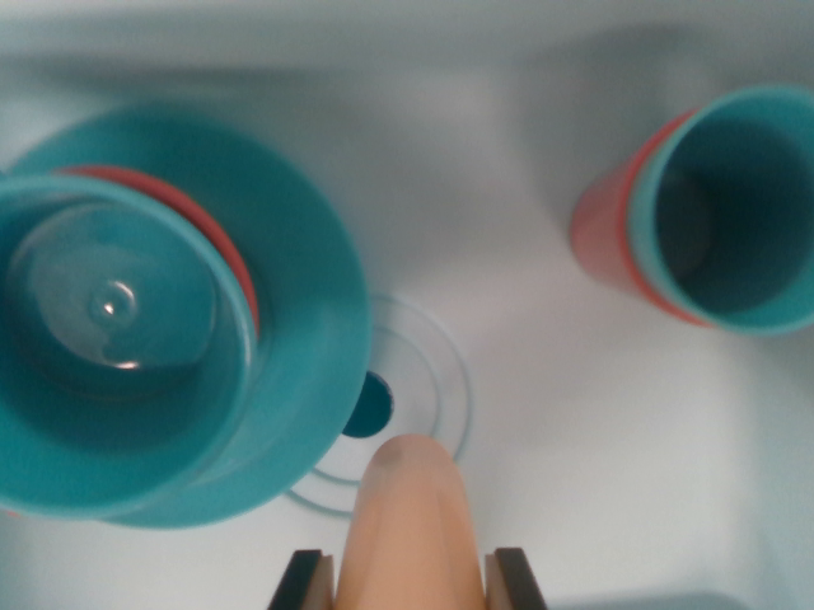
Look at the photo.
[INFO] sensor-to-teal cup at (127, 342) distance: 0.169 m
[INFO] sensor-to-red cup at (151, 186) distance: 0.146 m
